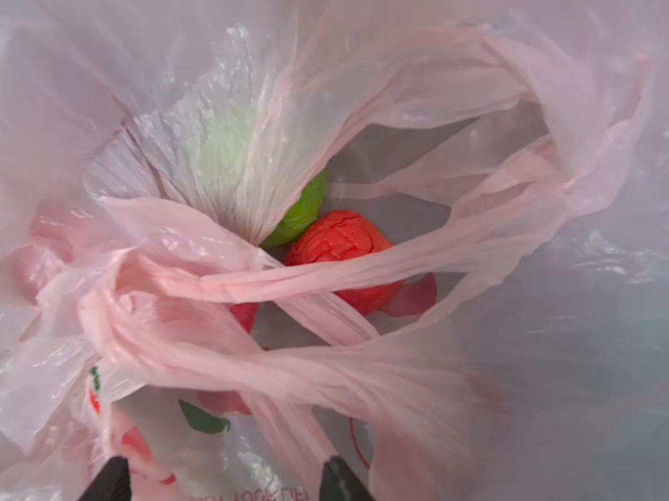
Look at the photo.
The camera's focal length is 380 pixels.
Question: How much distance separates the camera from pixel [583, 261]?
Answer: ~146mm

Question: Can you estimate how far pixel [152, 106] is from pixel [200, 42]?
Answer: ~27mm

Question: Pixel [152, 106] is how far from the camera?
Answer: ~122mm

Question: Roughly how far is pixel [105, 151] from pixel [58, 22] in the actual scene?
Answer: ~42mm

